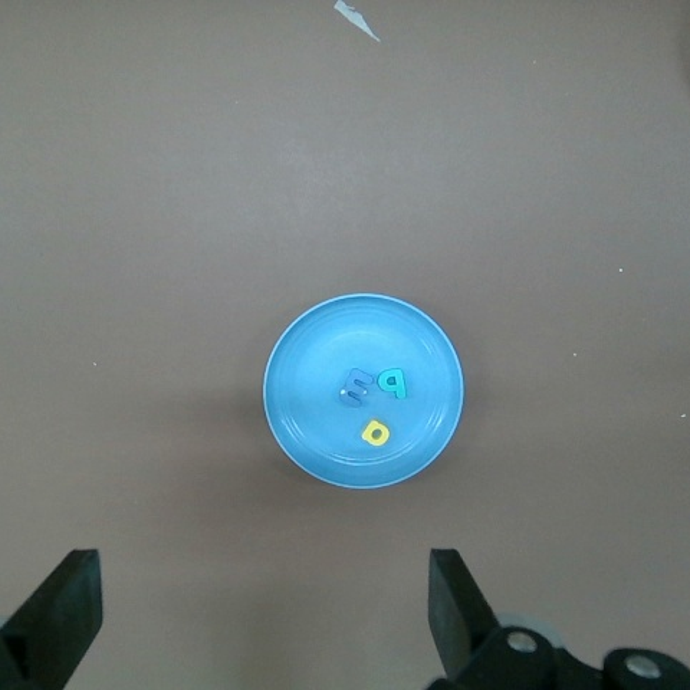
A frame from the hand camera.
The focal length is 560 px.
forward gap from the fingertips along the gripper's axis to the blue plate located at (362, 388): 40 centimetres
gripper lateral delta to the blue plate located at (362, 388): 7 centimetres right
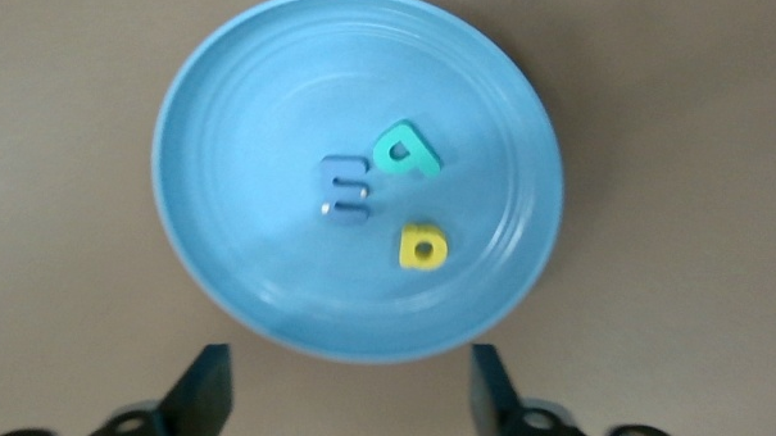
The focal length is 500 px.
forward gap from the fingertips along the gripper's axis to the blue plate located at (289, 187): 10 centimetres
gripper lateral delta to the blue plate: 4 centimetres left
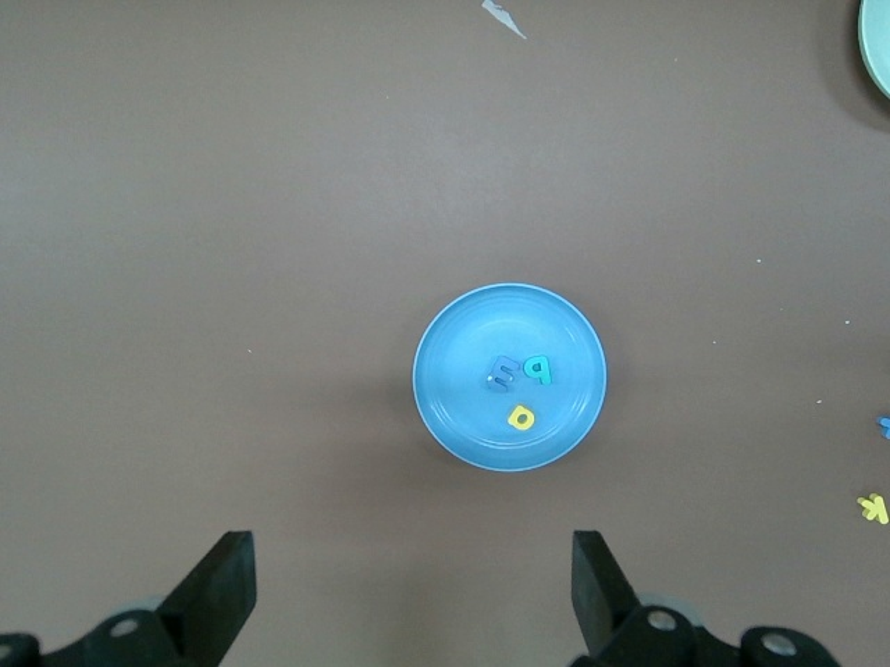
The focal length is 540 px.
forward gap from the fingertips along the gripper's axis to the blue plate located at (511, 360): 40 centimetres
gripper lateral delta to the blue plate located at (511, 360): 7 centimetres right
